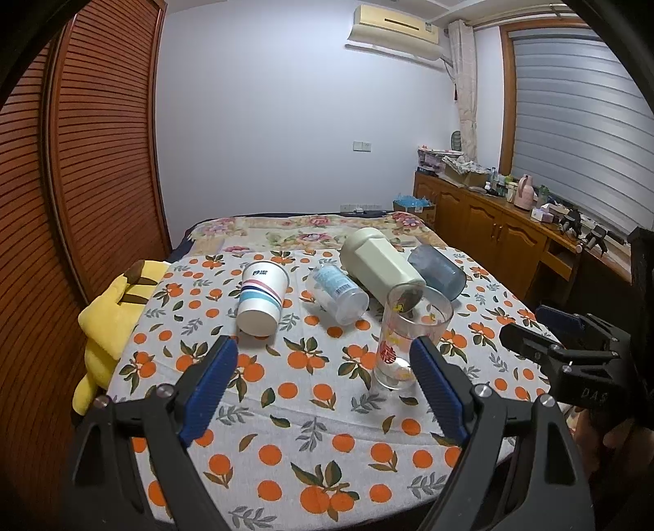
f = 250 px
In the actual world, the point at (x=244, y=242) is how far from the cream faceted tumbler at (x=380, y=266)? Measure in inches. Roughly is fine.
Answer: Somewhere around 36in.
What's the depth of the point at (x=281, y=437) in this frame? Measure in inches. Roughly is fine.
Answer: 8in from the camera.
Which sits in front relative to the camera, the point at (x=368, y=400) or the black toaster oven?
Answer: I'd need a view that shows the black toaster oven, and this one doesn't.
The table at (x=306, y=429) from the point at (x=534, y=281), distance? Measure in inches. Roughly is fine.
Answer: The distance is about 61in.
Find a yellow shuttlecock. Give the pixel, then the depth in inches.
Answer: I'd need a view that shows the yellow shuttlecock, and this one doesn't.
